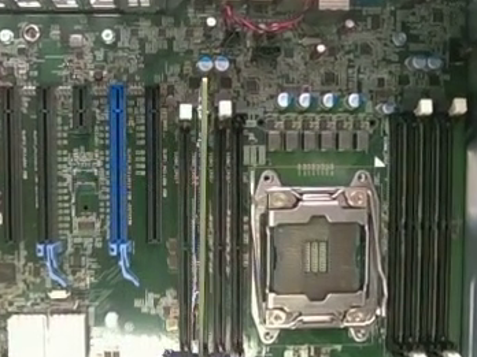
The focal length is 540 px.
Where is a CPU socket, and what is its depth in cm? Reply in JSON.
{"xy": [317, 252], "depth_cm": 31.9}
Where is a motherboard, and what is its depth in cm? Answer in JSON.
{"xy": [176, 181], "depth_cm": 31.7}
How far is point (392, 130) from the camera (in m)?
0.316
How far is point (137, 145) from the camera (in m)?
0.315
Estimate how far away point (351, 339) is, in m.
0.325
